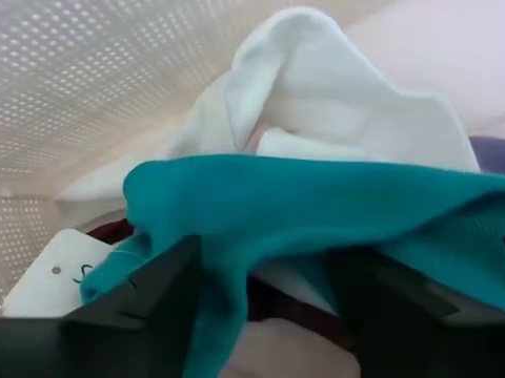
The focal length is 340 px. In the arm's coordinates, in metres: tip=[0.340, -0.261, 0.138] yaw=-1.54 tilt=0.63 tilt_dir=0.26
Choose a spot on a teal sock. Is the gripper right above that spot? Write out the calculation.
Teal sock: pixel (315, 214)
Going straight down, the gripper lands at: (264, 251)
Gap right in the picture ~ 0.016 m
Gap up in the picture ~ 0.008 m
Picture right, in the arm's axes = (cos(yaw), sin(yaw)) = (cos(-1.54), sin(-1.54)) = (0.031, -1.000)
Picture up, in the arm's axes = (-sin(yaw), cos(yaw)) = (1.000, 0.031)
Move = gap right * picture right + gap up * picture up = 0.016 * (0.031, -1.000) + 0.008 * (1.000, 0.031) = (0.008, -0.016) m
Target = tip + move = (0.340, -0.261) + (0.008, -0.016) = (0.348, -0.277) m
Length of the move = sqrt(0.008**2 + (-0.016)**2) = 0.018 m
Lined up (within 0.02 m)? 0.018 < 0.02, so yes
